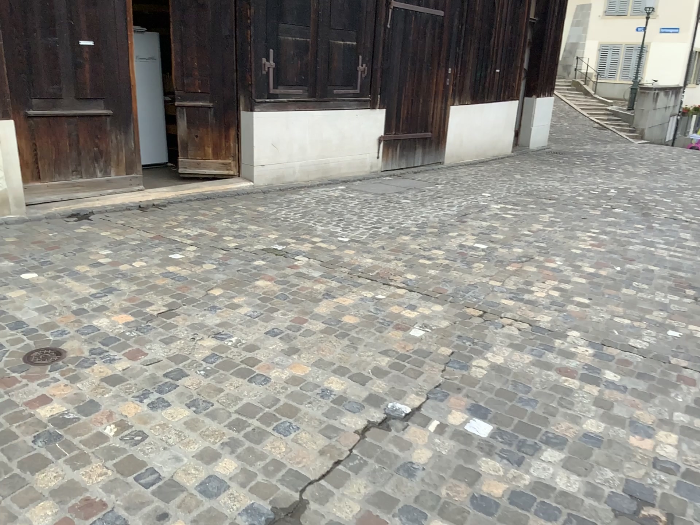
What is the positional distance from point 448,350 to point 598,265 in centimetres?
210

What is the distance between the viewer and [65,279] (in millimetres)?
3627

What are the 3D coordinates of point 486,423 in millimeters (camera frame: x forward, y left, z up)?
(2402, -583, -659)

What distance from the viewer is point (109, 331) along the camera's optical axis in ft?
9.89

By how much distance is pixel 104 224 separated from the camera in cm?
485

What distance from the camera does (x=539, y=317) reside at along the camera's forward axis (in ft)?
11.4

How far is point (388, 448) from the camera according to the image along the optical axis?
223 centimetres

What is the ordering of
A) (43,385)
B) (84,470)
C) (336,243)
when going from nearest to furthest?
(84,470), (43,385), (336,243)

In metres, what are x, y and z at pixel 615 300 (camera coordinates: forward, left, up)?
(3.79, -1.75, -0.25)

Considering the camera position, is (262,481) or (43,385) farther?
(43,385)

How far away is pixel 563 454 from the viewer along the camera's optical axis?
7.34 feet

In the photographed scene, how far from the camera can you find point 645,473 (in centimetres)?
216

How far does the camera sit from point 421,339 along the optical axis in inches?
123

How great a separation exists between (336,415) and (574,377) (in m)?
1.19

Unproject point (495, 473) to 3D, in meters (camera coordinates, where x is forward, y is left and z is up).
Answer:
(2.12, -0.54, -0.76)

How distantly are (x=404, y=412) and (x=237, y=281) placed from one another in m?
1.70

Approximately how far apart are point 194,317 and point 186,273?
71cm

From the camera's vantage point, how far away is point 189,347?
289 cm

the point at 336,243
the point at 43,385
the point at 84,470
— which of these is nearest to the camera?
the point at 84,470

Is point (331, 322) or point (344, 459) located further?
point (331, 322)

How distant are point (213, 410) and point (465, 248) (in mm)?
2913

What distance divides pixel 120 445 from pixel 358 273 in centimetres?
221

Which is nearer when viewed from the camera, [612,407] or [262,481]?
[262,481]
